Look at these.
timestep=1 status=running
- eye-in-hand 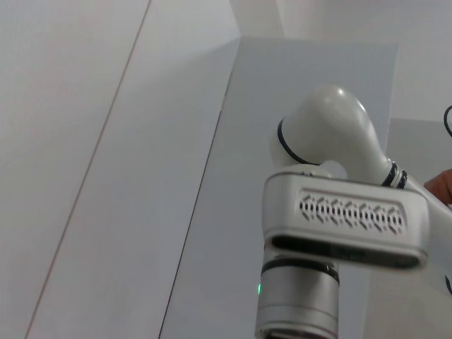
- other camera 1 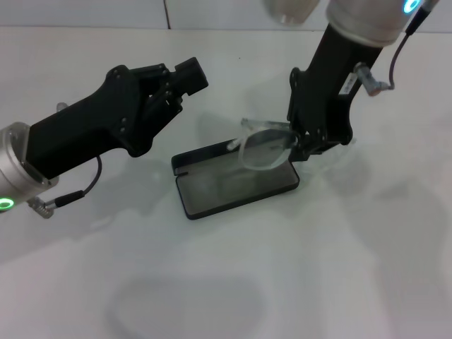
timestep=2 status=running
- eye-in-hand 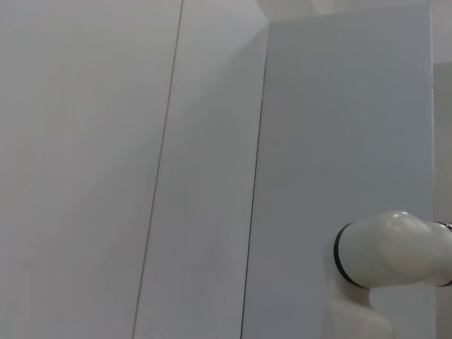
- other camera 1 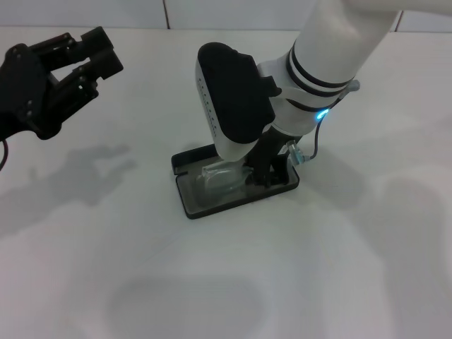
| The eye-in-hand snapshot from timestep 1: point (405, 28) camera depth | 1.83 metres. |
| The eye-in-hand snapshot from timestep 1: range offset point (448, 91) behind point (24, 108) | 1.21 metres. |
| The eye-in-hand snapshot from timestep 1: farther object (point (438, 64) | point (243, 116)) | Point (438, 64). |
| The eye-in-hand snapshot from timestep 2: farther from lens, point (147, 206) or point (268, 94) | Point (268, 94). |
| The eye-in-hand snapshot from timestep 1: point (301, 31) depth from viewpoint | 1.76 metres. |
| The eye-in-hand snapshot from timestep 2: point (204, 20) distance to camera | 0.83 metres. |
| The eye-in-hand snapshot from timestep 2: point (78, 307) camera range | 0.54 metres. |
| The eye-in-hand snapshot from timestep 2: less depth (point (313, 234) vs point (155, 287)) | Point (155, 287). |
